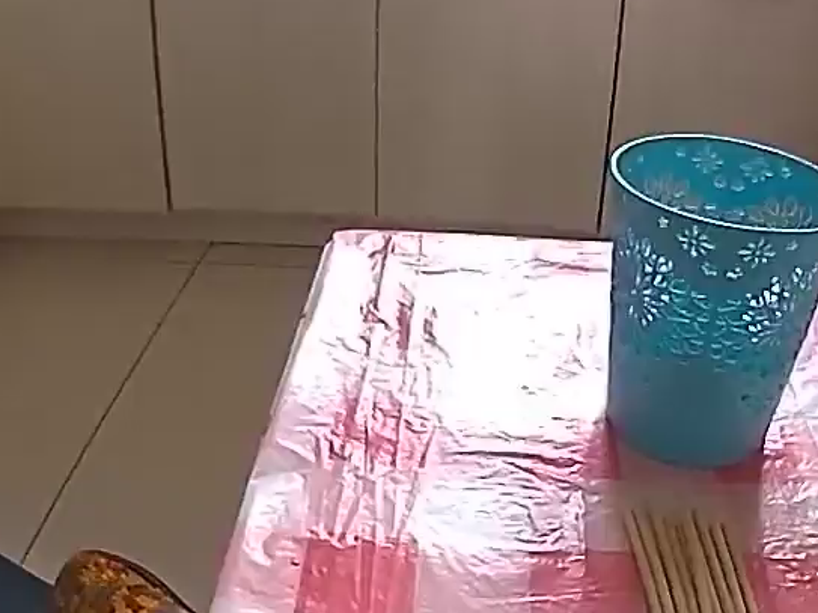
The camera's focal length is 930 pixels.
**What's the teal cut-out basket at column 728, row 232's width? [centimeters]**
Probably around 10.9 cm.

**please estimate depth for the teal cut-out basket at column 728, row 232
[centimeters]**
The teal cut-out basket at column 728, row 232 sits about 41.9 cm away.

